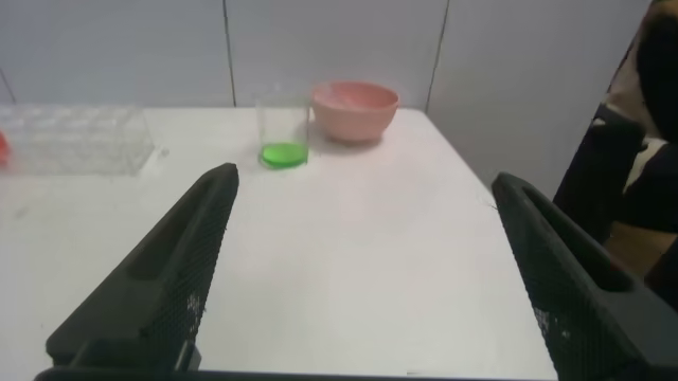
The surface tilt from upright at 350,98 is 29°.
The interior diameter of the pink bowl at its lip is 5.7 inches.
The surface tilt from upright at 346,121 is 20°.
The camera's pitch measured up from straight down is 56°.
